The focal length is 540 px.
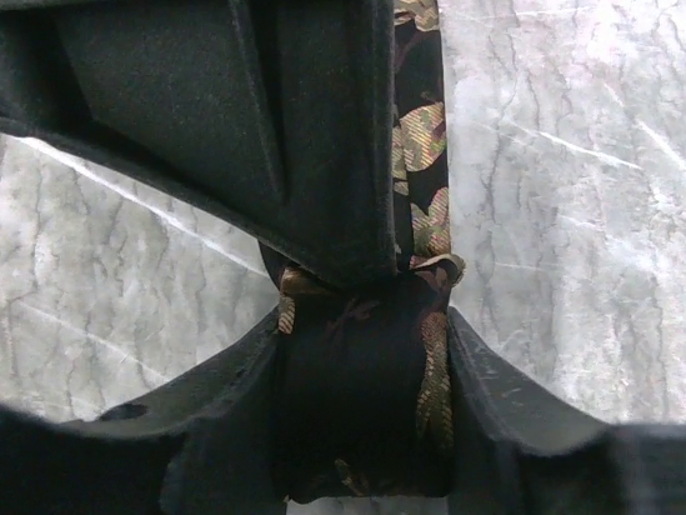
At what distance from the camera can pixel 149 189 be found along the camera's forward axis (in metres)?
0.17

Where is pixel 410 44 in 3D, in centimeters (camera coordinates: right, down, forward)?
(2.0, -6.2, 15.4)

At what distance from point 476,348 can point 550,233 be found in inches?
2.52

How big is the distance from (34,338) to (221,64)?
121 millimetres

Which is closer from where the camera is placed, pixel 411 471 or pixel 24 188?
pixel 411 471

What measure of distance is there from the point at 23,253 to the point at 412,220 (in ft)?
0.39

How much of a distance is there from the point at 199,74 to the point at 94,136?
0.02 metres

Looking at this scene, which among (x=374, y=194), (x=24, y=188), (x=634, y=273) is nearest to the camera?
(x=374, y=194)

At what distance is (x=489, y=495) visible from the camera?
62mm

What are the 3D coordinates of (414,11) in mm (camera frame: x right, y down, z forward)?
(21, -72, 157)

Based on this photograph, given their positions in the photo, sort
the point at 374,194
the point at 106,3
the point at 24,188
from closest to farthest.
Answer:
the point at 106,3
the point at 374,194
the point at 24,188

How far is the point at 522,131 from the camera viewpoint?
0.16m

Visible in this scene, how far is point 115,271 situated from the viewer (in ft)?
0.55

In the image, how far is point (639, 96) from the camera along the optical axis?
0.16 metres

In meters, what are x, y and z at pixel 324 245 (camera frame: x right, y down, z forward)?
(-0.003, -0.002, 0.106)

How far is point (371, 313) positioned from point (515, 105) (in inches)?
3.53

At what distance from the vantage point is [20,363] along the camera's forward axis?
164 millimetres

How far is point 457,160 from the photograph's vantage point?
0.531 ft

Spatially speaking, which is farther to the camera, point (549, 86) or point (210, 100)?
point (549, 86)

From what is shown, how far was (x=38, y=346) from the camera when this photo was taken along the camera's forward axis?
165mm

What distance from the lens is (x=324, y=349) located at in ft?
0.37

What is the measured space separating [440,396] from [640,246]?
0.09m

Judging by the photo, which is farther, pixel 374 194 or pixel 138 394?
pixel 138 394
